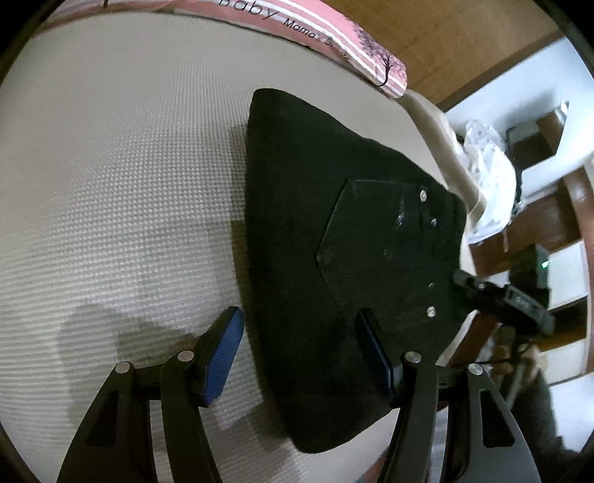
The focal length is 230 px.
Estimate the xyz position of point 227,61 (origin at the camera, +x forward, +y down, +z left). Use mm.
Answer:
(178, -209, 78)

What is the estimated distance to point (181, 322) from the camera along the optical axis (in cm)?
10.3

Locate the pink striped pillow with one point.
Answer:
(316, 33)

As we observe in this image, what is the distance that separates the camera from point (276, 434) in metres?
0.108

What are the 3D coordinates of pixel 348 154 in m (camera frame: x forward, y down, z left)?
(0.146, -0.068, -0.035)

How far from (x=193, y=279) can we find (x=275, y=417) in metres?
0.096

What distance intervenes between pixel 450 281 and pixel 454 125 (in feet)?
3.388

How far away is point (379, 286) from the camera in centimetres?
15.3

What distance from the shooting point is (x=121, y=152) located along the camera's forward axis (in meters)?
0.102

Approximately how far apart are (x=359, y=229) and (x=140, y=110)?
7.19 inches

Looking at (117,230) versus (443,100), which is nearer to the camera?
(117,230)

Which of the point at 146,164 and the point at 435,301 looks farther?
the point at 435,301

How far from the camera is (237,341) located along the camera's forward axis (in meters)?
0.102

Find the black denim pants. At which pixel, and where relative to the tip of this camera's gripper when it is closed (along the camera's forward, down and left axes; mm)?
(334, 242), offset (5, -40, -22)

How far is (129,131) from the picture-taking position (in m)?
0.107

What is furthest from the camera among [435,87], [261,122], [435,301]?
[435,87]

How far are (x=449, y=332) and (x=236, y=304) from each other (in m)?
0.210

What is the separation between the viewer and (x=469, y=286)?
200 mm

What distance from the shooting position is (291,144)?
13.1 centimetres

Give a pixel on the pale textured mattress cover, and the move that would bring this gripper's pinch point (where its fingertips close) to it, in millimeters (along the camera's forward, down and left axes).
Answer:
(111, 185), offset (-35, -73, 108)
